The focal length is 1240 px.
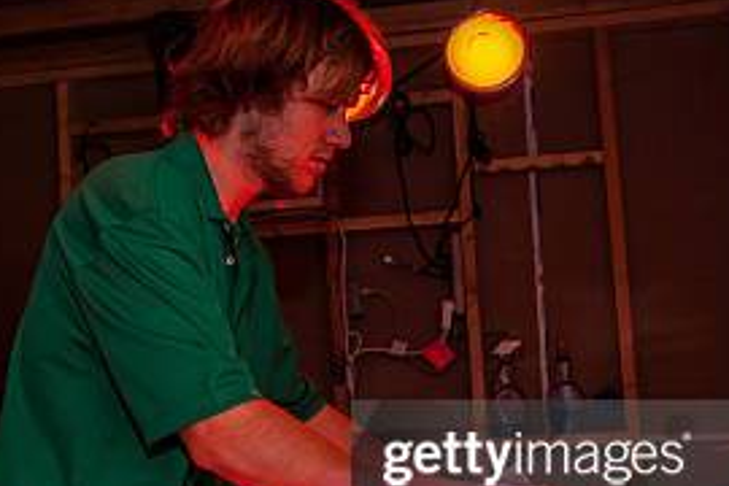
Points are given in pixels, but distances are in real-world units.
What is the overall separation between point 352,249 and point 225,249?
3671 mm

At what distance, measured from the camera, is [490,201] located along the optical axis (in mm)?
5393

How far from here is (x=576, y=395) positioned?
5.10 meters

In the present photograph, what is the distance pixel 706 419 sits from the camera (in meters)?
0.95

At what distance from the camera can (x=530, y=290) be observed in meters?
5.35

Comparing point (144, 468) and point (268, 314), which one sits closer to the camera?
point (144, 468)

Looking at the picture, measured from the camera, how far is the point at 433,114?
17.9ft

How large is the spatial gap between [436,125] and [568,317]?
989 millimetres

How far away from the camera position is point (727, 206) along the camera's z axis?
5.29 meters

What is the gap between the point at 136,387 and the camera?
117 centimetres

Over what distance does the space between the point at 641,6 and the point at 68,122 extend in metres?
2.50

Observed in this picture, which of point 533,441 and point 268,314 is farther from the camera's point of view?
point 268,314

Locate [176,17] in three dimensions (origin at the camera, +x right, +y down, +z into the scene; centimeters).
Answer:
(-73, -88, 482)

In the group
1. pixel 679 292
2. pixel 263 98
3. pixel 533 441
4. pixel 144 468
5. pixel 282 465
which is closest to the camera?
pixel 533 441

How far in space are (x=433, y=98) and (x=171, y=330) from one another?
14.3 feet

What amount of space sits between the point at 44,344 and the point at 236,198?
46cm

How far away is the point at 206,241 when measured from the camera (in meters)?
1.58

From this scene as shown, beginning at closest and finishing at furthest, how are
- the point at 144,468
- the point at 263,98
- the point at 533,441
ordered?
the point at 533,441 < the point at 144,468 < the point at 263,98

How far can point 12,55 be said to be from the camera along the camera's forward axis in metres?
5.49

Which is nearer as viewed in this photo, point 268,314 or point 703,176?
point 268,314

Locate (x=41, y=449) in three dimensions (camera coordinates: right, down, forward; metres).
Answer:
(-0.37, 0.24, 1.38)

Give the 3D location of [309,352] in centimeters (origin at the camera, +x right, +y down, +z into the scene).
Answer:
(-24, 47, 535)

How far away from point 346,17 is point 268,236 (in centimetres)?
364
